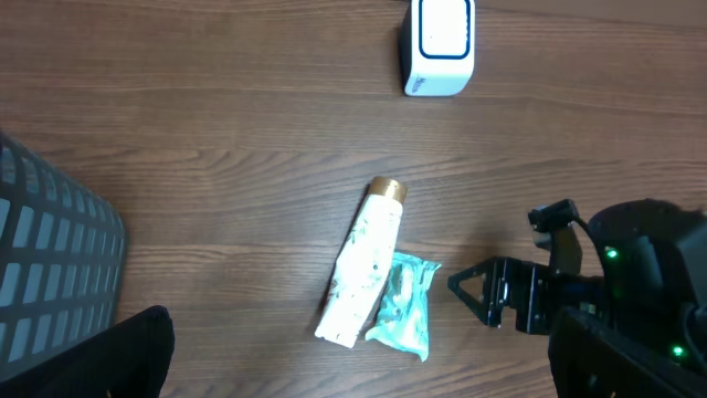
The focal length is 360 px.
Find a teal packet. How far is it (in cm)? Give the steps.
Pixel: (399, 330)
Edges: (395, 349), (426, 261)
Apparent size = √((426 - 395)² + (349 - 261)²) = 93 px
Real size ≈ 11.6 cm
Distance from the camera = focal length · real size / apparent size = 360 · 11.6 / 93 = 44.9 cm
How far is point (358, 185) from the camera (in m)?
0.492
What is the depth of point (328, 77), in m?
0.518
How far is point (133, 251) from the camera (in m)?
0.433
